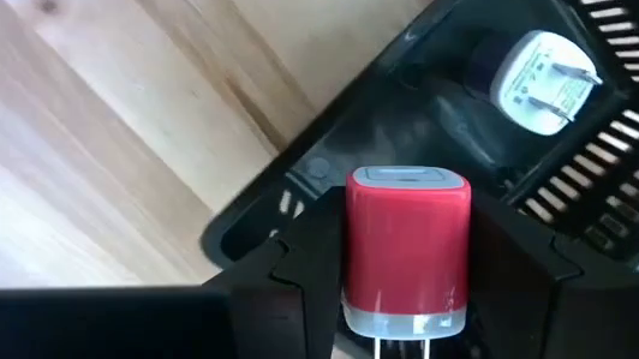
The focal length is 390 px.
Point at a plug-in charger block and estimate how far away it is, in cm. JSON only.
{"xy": [408, 245], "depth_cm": 8.3}
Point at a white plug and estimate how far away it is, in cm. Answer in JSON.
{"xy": [542, 79], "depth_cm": 12.4}
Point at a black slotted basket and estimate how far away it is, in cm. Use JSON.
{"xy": [615, 155], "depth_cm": 15.6}
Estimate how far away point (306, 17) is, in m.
0.140
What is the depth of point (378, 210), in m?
0.083
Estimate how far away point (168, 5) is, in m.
0.133
